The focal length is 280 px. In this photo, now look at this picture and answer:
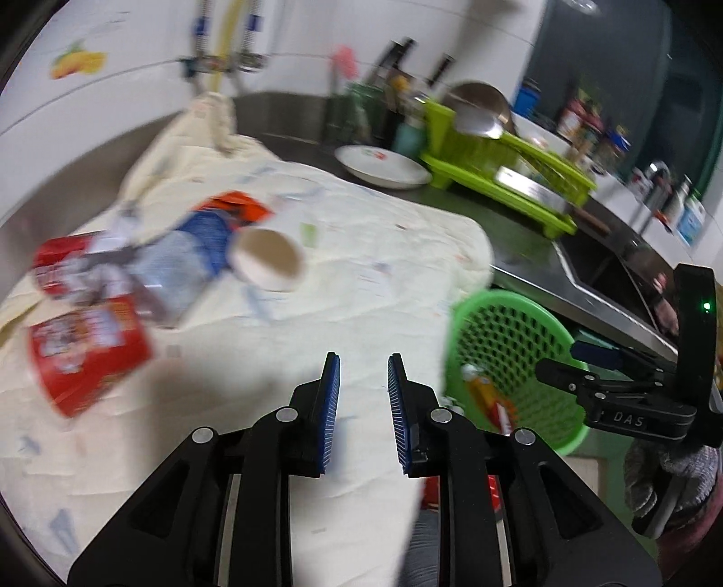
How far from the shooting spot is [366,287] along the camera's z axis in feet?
0.952

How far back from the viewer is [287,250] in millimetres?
228

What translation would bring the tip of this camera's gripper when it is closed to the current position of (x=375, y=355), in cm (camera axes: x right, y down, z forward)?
(1.1, 2.0, 10.9)

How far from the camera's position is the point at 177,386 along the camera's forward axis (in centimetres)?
17.5

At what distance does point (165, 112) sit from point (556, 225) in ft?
2.692

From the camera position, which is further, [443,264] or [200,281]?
[443,264]

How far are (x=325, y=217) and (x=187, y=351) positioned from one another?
0.244 m

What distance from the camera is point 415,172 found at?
1.780ft

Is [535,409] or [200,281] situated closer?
[200,281]

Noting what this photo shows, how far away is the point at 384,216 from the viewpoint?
398mm

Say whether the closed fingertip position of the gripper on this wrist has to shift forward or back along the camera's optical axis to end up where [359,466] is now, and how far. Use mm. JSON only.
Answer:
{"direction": "forward", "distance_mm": 40}

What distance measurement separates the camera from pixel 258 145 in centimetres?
46.5

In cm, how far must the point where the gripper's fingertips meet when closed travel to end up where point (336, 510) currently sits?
11.4

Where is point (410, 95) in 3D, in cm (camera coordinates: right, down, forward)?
(10.4, -43.6, 49.9)

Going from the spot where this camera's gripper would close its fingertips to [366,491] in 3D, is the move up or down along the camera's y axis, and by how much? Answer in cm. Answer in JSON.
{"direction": "down", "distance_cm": 10.3}

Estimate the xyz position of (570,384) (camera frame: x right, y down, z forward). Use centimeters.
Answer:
(13.6, 6.1, 13.9)

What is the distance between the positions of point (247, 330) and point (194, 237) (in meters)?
0.093

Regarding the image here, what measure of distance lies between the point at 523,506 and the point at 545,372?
0.499 feet

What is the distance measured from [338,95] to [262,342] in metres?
0.647

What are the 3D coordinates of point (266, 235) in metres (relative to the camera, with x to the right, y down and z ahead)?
(-0.082, -0.048, 0.223)

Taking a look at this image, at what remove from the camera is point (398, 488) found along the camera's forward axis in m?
0.164

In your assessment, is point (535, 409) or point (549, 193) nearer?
point (535, 409)

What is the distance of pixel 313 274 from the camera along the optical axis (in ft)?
0.948

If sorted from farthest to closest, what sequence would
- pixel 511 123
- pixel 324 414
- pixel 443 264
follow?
pixel 511 123, pixel 443 264, pixel 324 414

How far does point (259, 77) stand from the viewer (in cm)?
50.8

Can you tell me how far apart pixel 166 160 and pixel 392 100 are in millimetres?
575

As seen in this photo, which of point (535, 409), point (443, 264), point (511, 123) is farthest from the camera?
point (511, 123)
